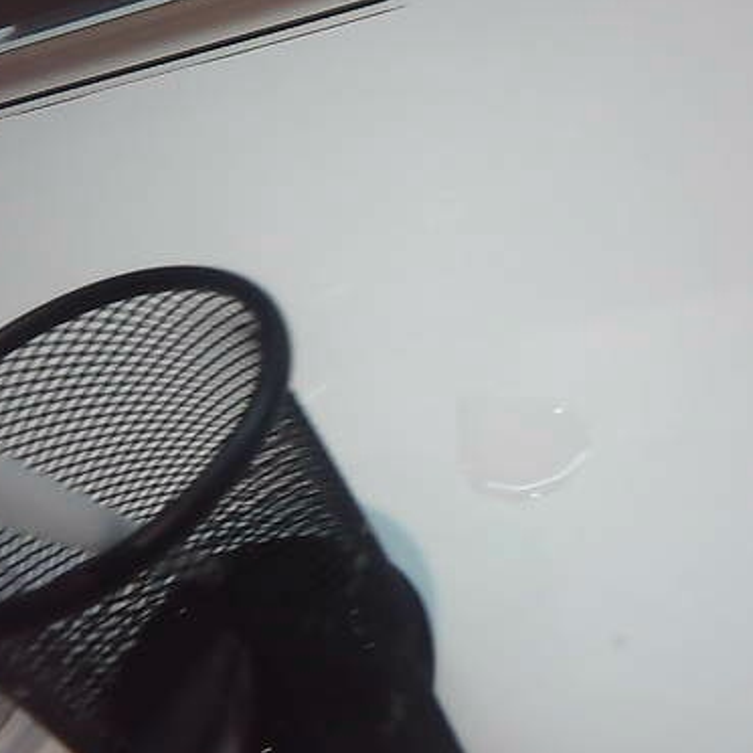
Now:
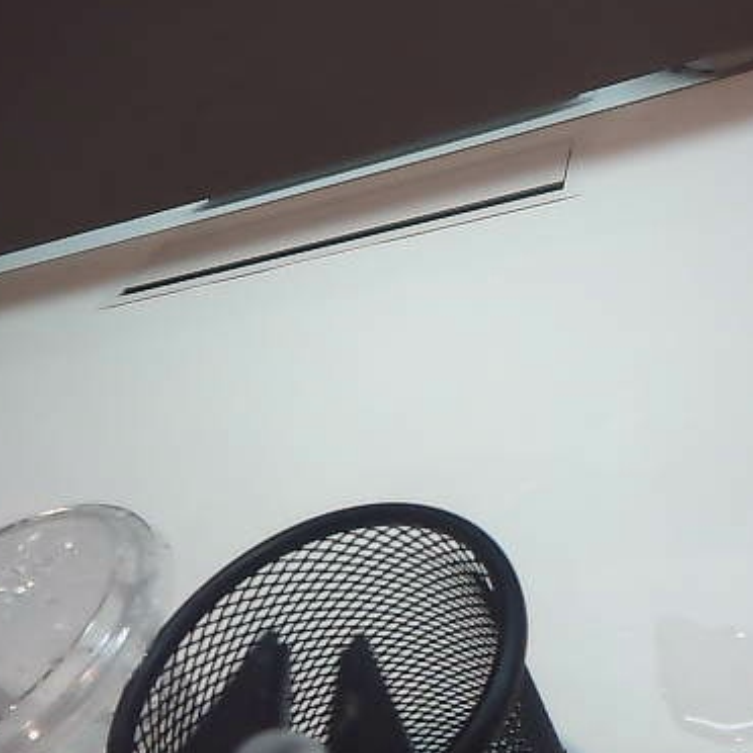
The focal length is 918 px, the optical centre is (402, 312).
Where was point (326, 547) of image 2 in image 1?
[82, 326]
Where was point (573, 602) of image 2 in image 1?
[380, 390]
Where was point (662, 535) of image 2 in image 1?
[470, 321]
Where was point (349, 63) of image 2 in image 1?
out of view
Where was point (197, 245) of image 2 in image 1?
[2, 77]
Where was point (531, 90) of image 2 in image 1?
out of view
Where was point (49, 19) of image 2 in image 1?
out of view
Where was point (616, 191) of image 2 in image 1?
out of view
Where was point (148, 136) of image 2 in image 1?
out of view
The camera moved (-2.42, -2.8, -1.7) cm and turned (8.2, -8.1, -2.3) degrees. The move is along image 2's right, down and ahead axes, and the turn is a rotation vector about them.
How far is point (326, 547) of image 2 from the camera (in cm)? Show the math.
In image 1: (82, 326)
Lens distortion: small
Without the rotation = (82, 326) rotated by (-8.2, 8.1, 2.3) degrees = (216, 446)
Disparity in x = 216 - 326 = -110 px
Pixels from centre = 216 - 402 = -186 px
Depth = (focal length * move right - pixels from centre * move ahead) / disparity = (918 * (-2.42) - (-186) * (-1.7)) / (-110) = (-2221.56 - 316.2) / (-110) = -2537.76 / (-110) = 23.1 cm
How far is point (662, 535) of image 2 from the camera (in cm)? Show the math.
In image 1: (470, 321)
Lens distortion: small
Without the rotation = (470, 321) rotated by (-8.2, 8.1, 2.3) degrees = (601, 461)
Disparity in y = 461 - 535 = -74 px
Pixels from centre = 461 - 312 = 149 px
Depth = (focal length * move down - pixels from centre * move ahead) / disparity = (918 * (-2.8) - 149 * (-1.7)) / (-74) = (-2570.4 - (-253.3)) / (-74) = -2317.1 / (-74) = 31.3 cm
